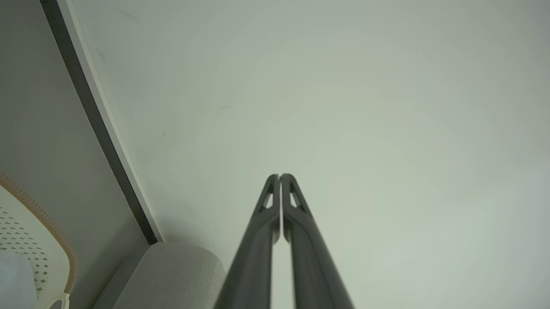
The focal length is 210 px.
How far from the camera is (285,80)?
513 mm

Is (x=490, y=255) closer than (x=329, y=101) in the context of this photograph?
No

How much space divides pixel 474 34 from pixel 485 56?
2.61 inches

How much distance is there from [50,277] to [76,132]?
13.81 inches

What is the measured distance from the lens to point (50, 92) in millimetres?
454

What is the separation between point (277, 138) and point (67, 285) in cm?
53.8

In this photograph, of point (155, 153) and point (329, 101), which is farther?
point (155, 153)

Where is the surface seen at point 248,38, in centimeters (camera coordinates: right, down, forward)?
(-6.0, -28.3, 46.7)

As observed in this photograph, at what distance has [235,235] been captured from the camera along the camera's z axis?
808 millimetres

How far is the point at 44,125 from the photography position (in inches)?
17.55

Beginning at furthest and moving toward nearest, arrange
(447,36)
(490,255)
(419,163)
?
(490,255), (419,163), (447,36)

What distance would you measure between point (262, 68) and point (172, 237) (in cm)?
72.0

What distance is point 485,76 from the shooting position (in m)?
0.49

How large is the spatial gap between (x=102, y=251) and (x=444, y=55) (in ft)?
3.49

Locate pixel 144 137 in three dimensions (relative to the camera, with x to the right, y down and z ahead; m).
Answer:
(-0.376, -0.075, 0.598)

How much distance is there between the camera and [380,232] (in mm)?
784

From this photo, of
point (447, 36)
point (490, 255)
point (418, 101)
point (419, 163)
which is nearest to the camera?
point (447, 36)

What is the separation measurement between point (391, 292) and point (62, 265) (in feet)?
4.07

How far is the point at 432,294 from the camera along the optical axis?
101.4 centimetres

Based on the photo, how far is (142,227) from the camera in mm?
785

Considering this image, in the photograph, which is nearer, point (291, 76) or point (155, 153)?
point (291, 76)

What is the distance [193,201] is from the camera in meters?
0.72

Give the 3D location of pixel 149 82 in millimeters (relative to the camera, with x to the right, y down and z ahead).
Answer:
(-316, -205, 518)
